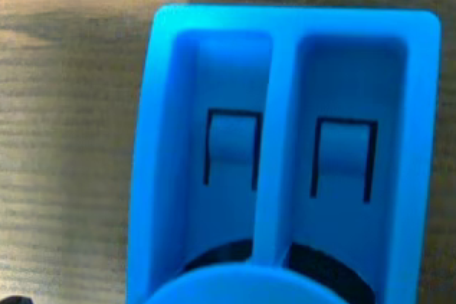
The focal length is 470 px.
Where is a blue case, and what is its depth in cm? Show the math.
Location: (289, 91)
Endpoints: (132, 205), (423, 223)
Span in the image = sqrt((423 - 132)**2 + (223 - 205)**2) = 292 px
Actual span ~ 5.1 cm
Distance = focal length * actual span / span in the image = 470 * 5.1 / 292 = 8.2 cm
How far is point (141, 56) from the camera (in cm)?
10.9
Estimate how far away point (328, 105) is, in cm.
8.7
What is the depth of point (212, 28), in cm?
8.5
